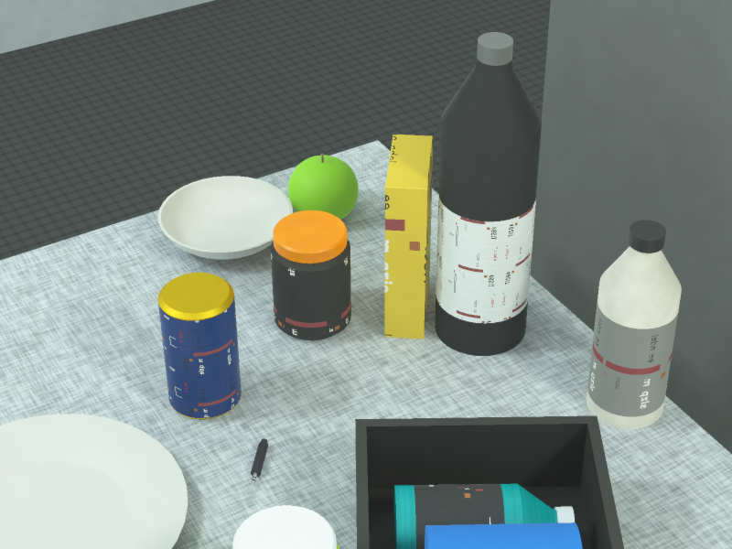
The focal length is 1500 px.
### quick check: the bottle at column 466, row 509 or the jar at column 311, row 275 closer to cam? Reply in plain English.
Going with the bottle.

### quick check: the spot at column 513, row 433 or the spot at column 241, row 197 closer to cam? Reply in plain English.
Going with the spot at column 513, row 433.

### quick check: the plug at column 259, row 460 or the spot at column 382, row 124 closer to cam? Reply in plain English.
Going with the plug at column 259, row 460.

